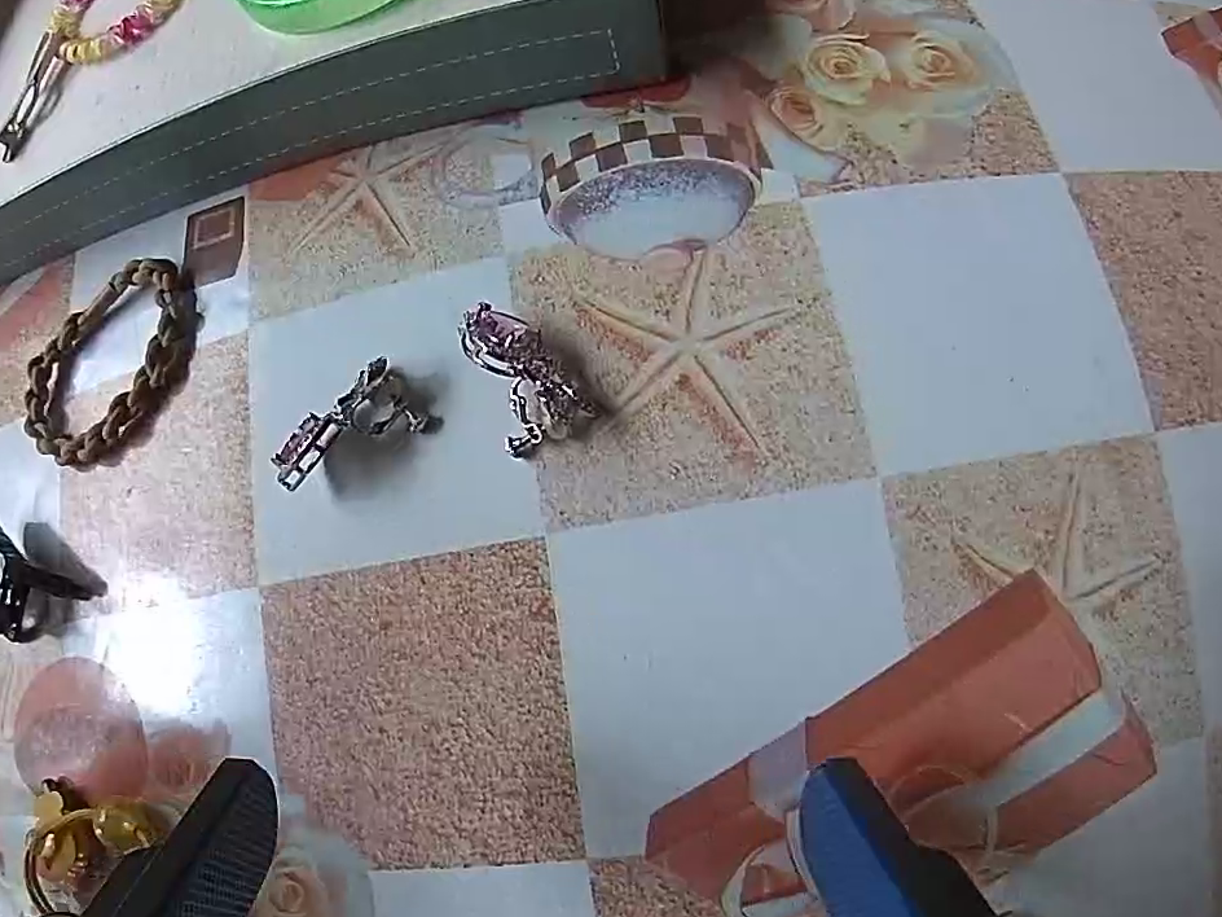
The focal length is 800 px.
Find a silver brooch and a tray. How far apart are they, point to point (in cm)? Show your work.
Silver brooch: pixel (553, 404), depth ≈ 14.7 cm
Tray: pixel (545, 8), depth ≈ 13.5 cm
Difference in the image plane ≈ 8.5 cm
Depth difference = 14.7 − 13.5 = 1.2 cm
Distance = √(difference in the image plane² + depth difference²) = √(8.5² + 1.2²) = 8.6 cm
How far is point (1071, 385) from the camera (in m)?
0.133
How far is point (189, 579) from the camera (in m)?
0.175
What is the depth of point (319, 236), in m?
0.179
